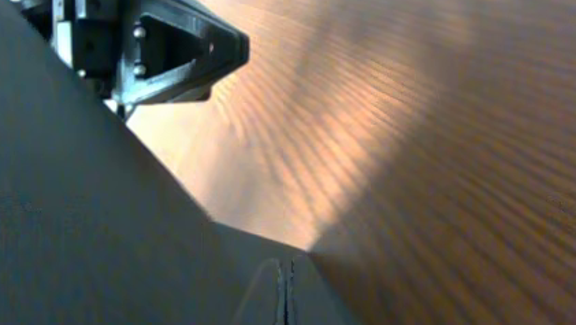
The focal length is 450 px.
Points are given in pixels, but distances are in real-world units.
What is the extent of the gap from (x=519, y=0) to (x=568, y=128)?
86mm

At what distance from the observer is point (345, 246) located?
11.95 inches

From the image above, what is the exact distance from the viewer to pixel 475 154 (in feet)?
0.796

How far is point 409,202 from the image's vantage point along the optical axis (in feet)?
0.886

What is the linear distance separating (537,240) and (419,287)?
2.66 inches

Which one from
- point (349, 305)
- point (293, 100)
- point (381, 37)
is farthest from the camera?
point (293, 100)

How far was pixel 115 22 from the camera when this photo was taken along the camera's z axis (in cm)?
25.2

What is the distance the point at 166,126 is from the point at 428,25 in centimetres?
52.4

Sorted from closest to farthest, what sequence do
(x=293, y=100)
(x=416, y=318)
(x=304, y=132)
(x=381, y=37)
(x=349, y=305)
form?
(x=416, y=318) → (x=349, y=305) → (x=381, y=37) → (x=304, y=132) → (x=293, y=100)

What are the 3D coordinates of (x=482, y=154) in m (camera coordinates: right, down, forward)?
(0.104, -0.005, 0.239)

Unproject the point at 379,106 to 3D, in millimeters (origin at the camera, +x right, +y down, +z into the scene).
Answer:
(66, -40, 317)

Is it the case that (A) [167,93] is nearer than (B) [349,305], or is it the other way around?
(A) [167,93]

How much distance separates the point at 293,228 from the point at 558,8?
23.0 cm

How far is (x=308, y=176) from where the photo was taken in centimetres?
36.2

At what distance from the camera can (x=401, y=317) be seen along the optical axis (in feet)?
0.823

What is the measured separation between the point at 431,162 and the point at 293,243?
132mm

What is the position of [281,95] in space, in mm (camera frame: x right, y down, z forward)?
(-7, -68, 442)

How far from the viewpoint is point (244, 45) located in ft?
0.730

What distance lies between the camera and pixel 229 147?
0.504 meters

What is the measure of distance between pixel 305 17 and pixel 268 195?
0.191 metres

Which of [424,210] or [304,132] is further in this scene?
[304,132]

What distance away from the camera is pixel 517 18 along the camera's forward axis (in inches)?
9.66
